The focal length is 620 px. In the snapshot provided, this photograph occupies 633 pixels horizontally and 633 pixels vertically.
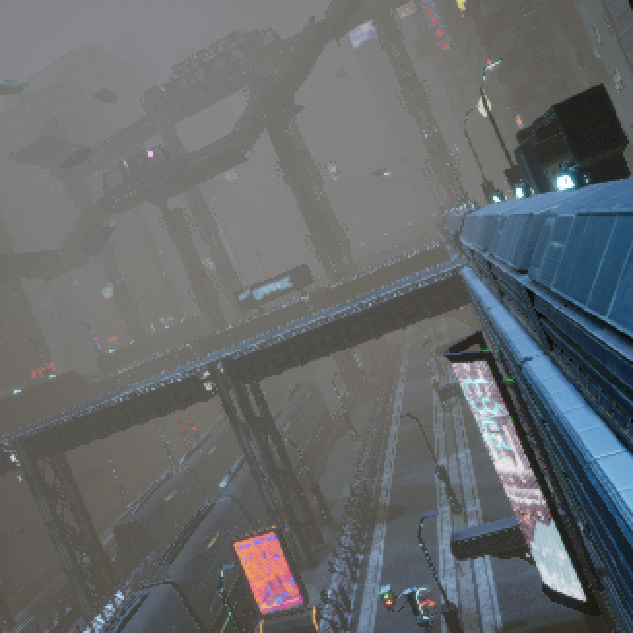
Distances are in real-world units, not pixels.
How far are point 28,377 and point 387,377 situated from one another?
1691 inches

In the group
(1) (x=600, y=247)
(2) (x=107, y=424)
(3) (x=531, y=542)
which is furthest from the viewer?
(2) (x=107, y=424)

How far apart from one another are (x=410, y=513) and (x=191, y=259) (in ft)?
152

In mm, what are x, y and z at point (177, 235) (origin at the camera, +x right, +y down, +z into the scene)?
(-17030, -9763, 72892)

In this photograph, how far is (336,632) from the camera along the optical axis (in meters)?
25.6

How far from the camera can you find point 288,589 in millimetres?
32089

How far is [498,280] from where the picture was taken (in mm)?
14873

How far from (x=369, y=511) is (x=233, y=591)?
34.9ft

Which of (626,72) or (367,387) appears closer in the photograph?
(626,72)

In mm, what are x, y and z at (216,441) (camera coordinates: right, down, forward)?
(-8705, 10474, 52108)

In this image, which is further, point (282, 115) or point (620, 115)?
point (282, 115)

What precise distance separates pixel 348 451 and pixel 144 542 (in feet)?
61.7

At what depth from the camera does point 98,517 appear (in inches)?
2316

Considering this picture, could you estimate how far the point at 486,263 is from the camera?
15650 millimetres

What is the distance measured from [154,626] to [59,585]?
25.2m

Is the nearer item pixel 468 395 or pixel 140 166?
pixel 468 395

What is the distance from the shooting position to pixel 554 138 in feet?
62.3

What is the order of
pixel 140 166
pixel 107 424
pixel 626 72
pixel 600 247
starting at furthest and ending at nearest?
pixel 140 166, pixel 626 72, pixel 107 424, pixel 600 247

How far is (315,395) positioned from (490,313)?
42.9 meters

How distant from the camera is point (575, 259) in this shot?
6869 millimetres

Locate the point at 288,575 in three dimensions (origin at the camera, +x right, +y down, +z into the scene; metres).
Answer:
(-1.70, 13.42, 33.02)

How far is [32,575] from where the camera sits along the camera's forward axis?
161 ft

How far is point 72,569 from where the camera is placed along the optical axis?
35.7 m
